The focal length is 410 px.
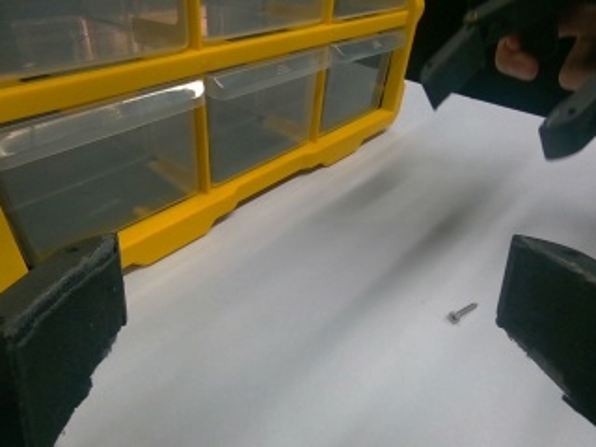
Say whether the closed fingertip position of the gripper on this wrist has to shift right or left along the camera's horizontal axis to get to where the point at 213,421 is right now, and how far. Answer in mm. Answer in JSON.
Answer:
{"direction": "left", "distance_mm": 42}

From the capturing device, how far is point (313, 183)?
1.137ft

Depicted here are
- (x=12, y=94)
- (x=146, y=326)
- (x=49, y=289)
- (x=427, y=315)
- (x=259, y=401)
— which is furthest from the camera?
(x=427, y=315)

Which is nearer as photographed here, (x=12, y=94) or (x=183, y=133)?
(x=12, y=94)

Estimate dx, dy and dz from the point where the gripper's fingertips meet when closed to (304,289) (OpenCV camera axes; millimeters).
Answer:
(0, 33, 135)

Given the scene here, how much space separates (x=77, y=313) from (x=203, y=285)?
0.18 meters

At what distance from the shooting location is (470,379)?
211mm

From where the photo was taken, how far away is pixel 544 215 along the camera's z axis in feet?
1.10

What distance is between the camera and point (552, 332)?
73mm

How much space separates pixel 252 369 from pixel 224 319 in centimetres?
3.5

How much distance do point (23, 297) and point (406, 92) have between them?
54.9 centimetres

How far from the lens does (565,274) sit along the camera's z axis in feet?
0.23

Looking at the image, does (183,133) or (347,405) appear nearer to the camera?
(347,405)

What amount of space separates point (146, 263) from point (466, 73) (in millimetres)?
217

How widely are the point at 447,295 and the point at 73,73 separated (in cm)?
23.8

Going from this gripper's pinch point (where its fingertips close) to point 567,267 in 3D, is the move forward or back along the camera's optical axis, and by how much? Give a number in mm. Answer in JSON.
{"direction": "back", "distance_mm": 45}

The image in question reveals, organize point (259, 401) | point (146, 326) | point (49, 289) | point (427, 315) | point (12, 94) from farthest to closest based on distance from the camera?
1. point (427, 315)
2. point (146, 326)
3. point (259, 401)
4. point (12, 94)
5. point (49, 289)

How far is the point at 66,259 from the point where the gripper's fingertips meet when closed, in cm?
6.2

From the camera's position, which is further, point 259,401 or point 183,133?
point 183,133

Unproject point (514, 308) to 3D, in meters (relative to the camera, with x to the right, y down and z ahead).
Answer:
(0.042, 0.016, 0.080)

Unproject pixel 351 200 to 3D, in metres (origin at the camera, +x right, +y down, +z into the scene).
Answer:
(0.042, -0.019, 0.331)

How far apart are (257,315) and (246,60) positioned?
155mm

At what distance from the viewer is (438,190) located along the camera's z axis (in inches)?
13.93

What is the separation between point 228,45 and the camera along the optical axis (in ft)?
0.77

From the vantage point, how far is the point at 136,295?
0.763 ft

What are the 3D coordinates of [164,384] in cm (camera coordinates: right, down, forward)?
(-6.4, 7.8, 19.1)

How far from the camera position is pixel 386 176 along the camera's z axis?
0.37 m
